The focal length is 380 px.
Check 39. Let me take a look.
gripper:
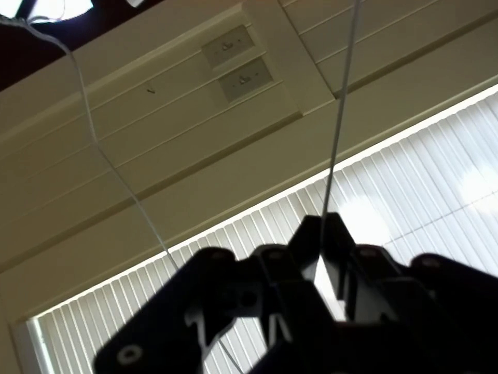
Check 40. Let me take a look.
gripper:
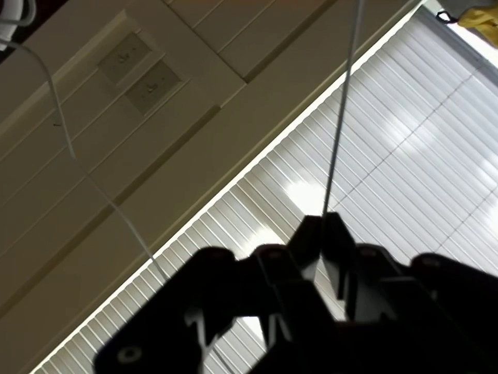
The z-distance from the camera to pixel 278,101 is 813 millimetres.
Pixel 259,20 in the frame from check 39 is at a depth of 902 millimetres.
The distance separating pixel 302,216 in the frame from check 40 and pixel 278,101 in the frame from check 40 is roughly 249 millimetres.
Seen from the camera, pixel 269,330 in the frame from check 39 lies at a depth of 117 millimetres.
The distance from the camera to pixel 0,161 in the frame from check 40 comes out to 869 millimetres.
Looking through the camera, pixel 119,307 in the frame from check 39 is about 834 millimetres away.
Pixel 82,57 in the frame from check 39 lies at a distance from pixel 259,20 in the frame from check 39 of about 457 millimetres.
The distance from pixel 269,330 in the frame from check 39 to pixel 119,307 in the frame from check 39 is 804 millimetres.
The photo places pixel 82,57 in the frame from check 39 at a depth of 972 millimetres.
